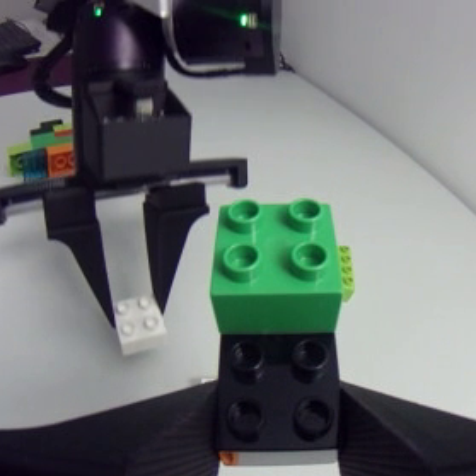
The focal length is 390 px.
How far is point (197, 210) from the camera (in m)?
0.22
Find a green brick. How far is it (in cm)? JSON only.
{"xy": [275, 284], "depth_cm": 9.0}
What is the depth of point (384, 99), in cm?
75.5
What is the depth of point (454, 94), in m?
0.61
